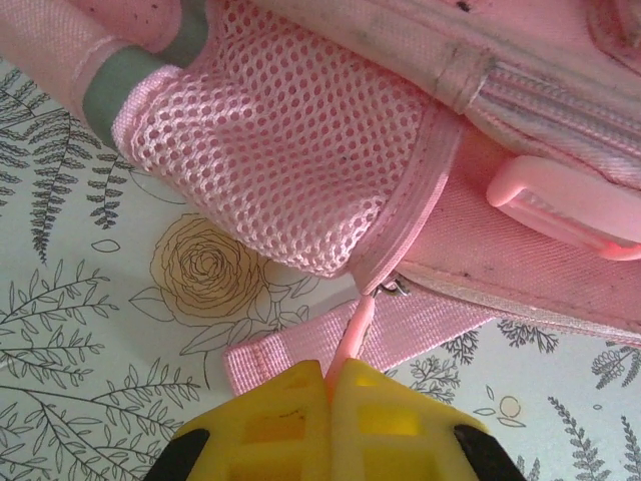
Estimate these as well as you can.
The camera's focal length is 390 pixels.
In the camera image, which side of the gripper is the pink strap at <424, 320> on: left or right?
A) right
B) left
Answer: A)
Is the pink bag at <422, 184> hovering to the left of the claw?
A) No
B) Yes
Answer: A)
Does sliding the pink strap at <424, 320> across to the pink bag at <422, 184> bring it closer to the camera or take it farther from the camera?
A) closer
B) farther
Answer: A)
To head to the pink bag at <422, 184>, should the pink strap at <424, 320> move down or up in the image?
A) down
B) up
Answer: B)
